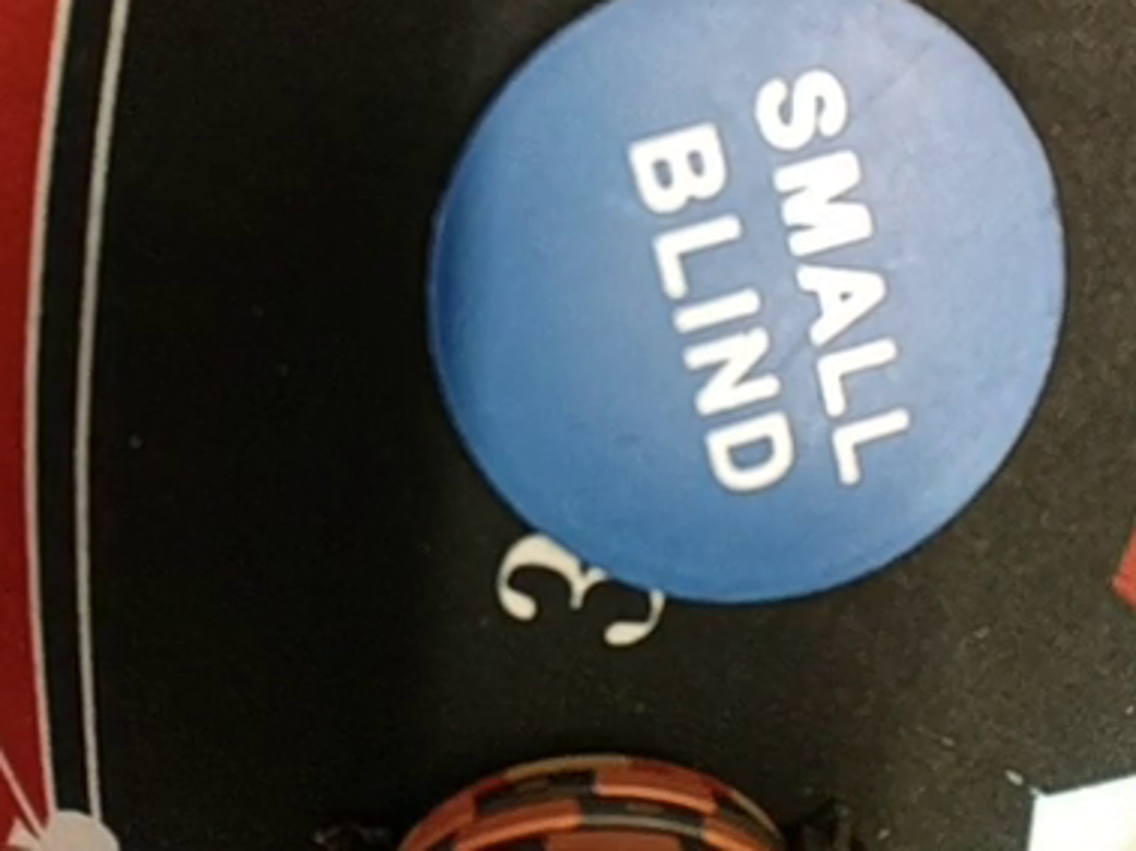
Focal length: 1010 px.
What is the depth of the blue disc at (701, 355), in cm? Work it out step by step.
True span ~ 4.8 cm
Endpoints: (576, 552), (921, 9)
Apparent span = sqrt((921 - 576)**2 + (552 - 9)**2) = 643 px
Distance = focal length * true span / apparent span = 1010 * 4.8 / 643 = 7.5 cm
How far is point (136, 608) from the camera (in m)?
0.081
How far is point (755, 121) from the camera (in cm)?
6.9
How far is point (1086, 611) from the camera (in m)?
0.081
